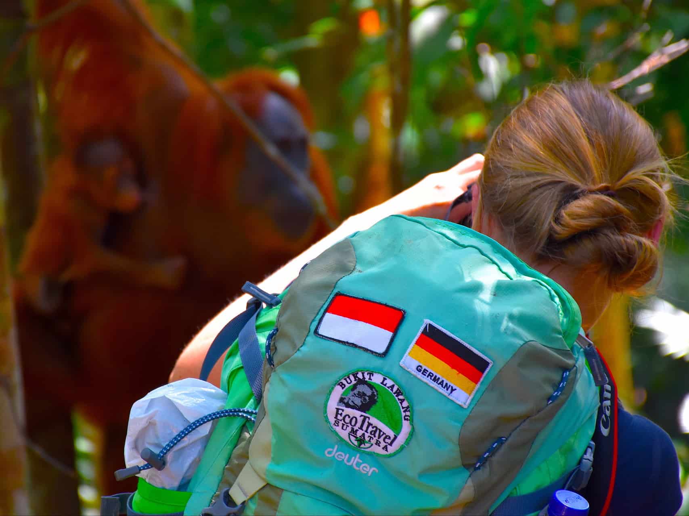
Is the white plastic bag more than 2.2in wide, edge to edge? Write 1 for yes and 0 for no.
1
The white plastic bag — depth?
37.8in
What distance is there between the blue bungee cord near column 180, row 436 and the white plastic bag near column 167, row 424?
0.9in
